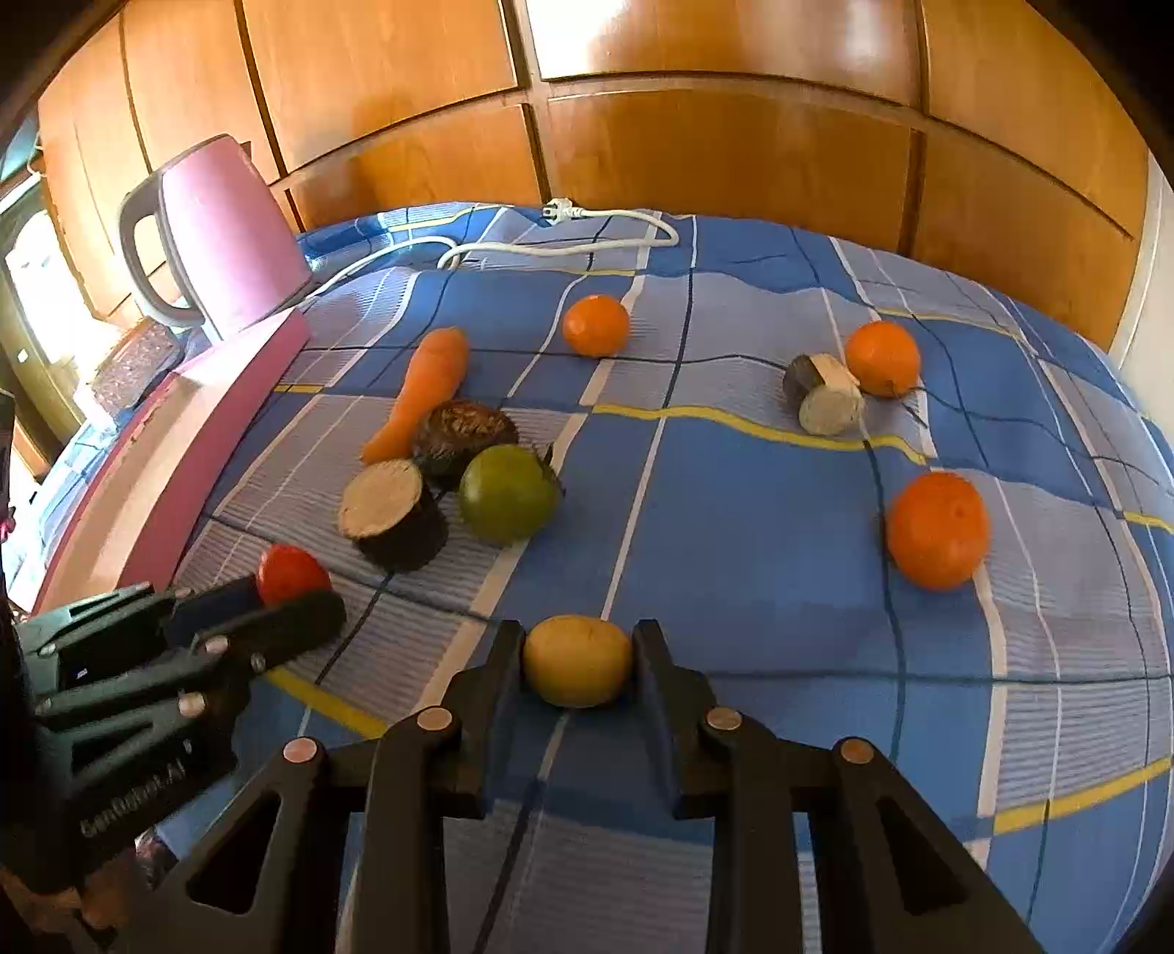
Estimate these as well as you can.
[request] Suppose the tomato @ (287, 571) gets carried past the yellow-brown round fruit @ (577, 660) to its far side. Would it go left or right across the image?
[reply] Right.
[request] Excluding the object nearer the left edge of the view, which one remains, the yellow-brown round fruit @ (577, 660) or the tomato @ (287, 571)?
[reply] The yellow-brown round fruit.
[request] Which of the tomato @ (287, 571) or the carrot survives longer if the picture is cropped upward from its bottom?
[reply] The carrot.
